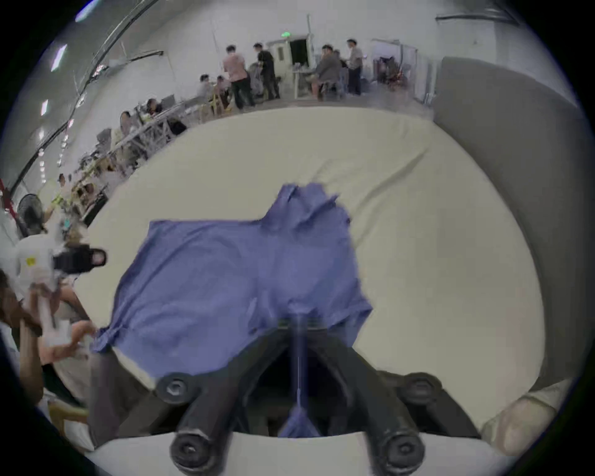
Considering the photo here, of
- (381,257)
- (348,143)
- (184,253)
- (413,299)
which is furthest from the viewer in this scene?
(348,143)

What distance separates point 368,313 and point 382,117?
1.02 m

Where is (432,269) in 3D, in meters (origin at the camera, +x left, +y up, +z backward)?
(-0.245, -0.057, -0.255)

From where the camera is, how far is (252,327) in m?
0.23

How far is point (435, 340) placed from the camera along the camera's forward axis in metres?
0.18

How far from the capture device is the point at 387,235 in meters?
0.31

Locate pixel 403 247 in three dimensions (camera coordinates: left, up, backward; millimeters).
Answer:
(-197, -17, -291)

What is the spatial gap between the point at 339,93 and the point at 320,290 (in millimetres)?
4832

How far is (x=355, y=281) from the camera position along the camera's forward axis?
0.827ft

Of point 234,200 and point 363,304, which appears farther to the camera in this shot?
point 234,200

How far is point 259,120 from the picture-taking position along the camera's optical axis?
2.942 feet

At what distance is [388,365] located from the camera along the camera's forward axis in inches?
7.20

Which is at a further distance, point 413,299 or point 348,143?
point 348,143

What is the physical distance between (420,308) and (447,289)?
7.1 centimetres

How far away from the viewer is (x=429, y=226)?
30.9cm

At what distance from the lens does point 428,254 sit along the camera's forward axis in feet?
0.90

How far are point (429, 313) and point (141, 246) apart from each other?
67.7 centimetres

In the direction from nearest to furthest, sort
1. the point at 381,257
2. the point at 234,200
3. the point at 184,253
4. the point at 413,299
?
the point at 413,299, the point at 381,257, the point at 184,253, the point at 234,200

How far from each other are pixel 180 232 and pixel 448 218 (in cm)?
65.4

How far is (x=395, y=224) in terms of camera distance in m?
0.32

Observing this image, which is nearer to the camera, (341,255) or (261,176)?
(341,255)

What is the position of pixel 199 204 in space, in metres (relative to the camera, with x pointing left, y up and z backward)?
(0.272, 0.092, -0.436)

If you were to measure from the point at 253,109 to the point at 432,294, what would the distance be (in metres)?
4.59
